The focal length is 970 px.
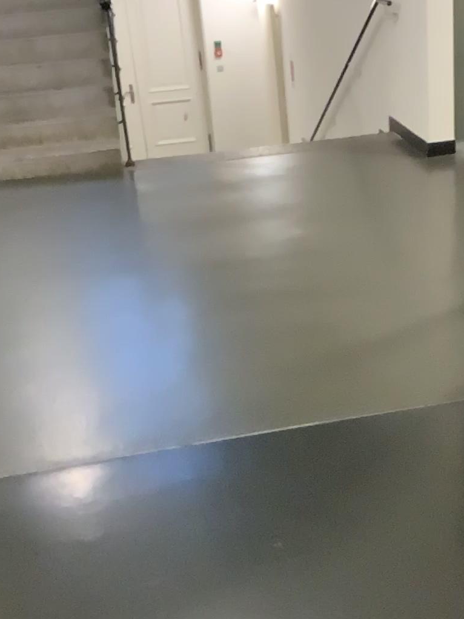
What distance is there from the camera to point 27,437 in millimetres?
3147

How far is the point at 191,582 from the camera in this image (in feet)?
7.68

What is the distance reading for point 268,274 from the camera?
431 centimetres

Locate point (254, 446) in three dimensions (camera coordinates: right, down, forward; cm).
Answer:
(7, 41, 293)

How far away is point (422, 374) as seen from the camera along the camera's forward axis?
10.6ft

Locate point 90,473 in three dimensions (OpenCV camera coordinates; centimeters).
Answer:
(-41, 48, 288)

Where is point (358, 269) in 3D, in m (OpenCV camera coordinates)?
(0.56, -0.18, 4.24)

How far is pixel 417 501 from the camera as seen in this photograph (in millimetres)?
2538

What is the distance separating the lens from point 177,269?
4.50 meters

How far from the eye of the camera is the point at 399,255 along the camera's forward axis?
4347 millimetres

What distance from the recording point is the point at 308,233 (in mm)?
4781

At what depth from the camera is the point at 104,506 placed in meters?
2.71
